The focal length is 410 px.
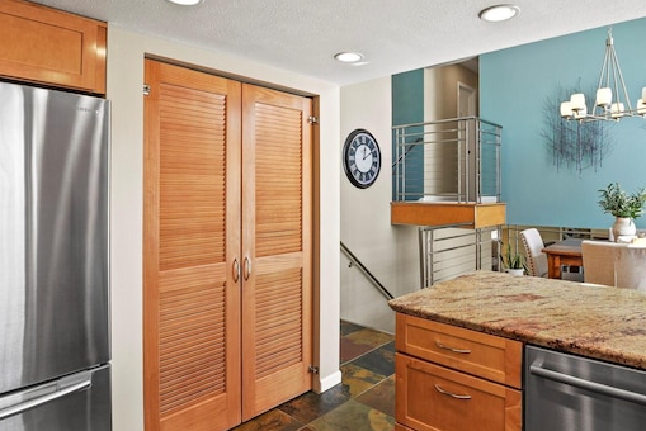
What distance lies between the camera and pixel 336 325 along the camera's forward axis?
315cm

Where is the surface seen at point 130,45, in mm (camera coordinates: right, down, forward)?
(-934, -834, 2040)

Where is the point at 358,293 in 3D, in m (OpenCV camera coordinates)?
(0.44, 0.92, 4.94)

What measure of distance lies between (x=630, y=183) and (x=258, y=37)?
203 inches

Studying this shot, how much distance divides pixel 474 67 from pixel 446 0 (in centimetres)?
610

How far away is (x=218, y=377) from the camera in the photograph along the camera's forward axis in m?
2.51

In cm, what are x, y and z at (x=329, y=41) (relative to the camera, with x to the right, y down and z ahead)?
(4, -92, 213)

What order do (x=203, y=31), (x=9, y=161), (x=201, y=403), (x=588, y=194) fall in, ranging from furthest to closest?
1. (x=588, y=194)
2. (x=201, y=403)
3. (x=203, y=31)
4. (x=9, y=161)

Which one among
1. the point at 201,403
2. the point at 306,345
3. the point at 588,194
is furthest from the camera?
the point at 588,194

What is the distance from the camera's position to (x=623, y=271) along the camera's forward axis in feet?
10.7

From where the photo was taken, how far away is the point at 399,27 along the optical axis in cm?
193

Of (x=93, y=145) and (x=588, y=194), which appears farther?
(x=588, y=194)

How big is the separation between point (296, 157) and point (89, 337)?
1564 millimetres

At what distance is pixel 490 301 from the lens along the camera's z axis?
5.60 feet

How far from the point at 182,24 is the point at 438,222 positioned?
3453 mm

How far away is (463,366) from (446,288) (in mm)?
512

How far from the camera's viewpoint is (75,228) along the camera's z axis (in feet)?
6.11

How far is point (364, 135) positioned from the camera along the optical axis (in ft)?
15.9

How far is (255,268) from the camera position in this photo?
8.67 feet

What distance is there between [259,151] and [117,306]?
1163 millimetres

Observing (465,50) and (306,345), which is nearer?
(465,50)

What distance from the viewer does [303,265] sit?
9.61 ft
